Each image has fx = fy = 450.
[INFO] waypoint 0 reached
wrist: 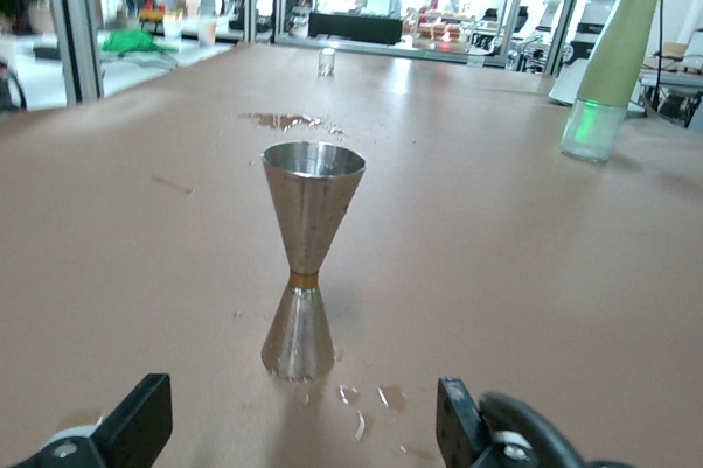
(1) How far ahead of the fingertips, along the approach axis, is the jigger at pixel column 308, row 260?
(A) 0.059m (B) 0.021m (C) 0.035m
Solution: (A) 0.059m
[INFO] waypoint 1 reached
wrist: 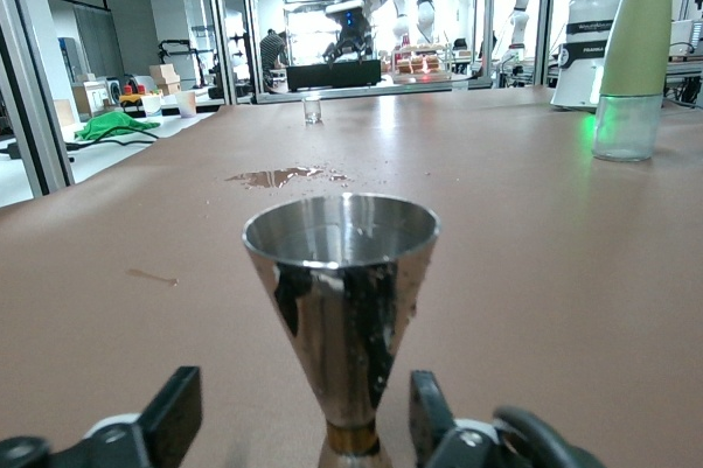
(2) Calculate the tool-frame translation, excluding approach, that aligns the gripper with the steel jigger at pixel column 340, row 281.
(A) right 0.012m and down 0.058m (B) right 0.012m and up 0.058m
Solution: (B) right 0.012m and up 0.058m
